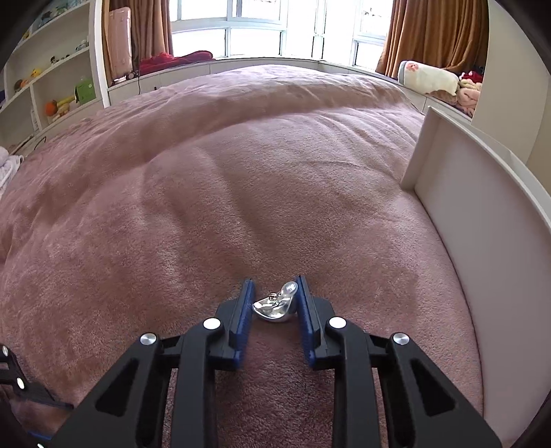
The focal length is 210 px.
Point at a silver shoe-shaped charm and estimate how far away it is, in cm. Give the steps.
Pixel: (276, 307)
Edges: (272, 292), (288, 318)
Span in pixels = sqrt((288 - 272)**2 + (318 - 292)**2) = 31 px
Real span ~ 1.7 cm
Depth = focal length * real span / span in pixels = 210 * 1.7 / 31 = 11.5 cm
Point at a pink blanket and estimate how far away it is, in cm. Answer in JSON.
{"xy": [268, 173], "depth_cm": 16.5}
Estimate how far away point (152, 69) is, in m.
0.921
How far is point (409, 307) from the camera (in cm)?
10.7
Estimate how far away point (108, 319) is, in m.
0.091
